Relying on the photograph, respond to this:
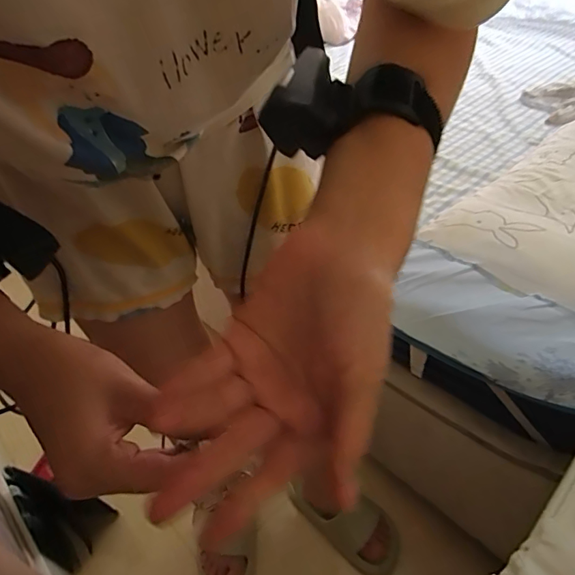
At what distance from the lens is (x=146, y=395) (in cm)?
23.5

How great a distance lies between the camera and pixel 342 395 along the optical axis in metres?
0.183

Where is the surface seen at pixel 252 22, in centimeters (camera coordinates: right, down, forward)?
(-1.7, -12.7, 21.6)

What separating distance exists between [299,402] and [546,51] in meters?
1.814

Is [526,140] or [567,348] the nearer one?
[567,348]

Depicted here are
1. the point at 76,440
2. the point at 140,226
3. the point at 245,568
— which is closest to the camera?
the point at 76,440

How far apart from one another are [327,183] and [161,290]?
12.05 inches

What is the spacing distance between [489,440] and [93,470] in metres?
0.586

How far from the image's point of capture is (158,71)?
21.3cm

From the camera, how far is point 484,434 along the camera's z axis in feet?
2.075

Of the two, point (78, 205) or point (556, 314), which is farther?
point (556, 314)

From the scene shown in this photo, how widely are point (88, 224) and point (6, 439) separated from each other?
939mm

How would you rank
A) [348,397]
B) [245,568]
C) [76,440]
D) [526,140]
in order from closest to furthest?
[348,397] < [76,440] < [245,568] < [526,140]

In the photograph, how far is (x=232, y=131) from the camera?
16.47 inches

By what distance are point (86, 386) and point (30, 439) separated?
42.69 inches

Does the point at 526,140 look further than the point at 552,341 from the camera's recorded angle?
Yes

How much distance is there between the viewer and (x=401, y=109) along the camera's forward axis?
0.236 meters

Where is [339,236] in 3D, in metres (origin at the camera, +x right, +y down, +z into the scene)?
(0.025, -0.024, 0.212)

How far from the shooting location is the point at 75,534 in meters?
0.852

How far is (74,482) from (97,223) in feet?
0.903

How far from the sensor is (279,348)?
0.209 meters

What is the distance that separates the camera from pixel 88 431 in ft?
0.691

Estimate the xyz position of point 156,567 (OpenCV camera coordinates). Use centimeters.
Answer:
(-27.0, 58.0, 90.4)
